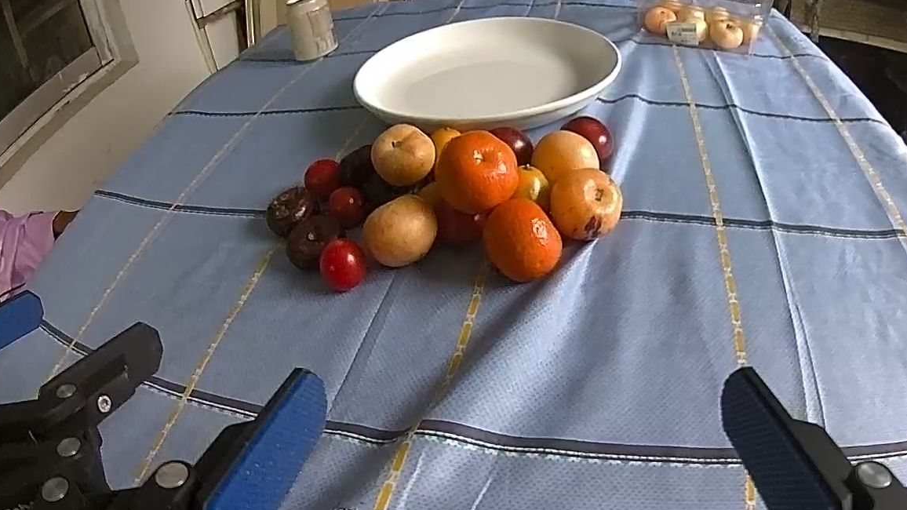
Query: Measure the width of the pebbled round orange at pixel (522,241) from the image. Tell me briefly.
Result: The pebbled round orange at pixel (522,241) measures 0.040m across.
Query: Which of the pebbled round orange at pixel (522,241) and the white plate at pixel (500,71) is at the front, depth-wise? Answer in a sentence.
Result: In this photo, of the pebbled round orange at pixel (522,241) and the white plate at pixel (500,71), the one closer to the camera is the pebbled round orange.
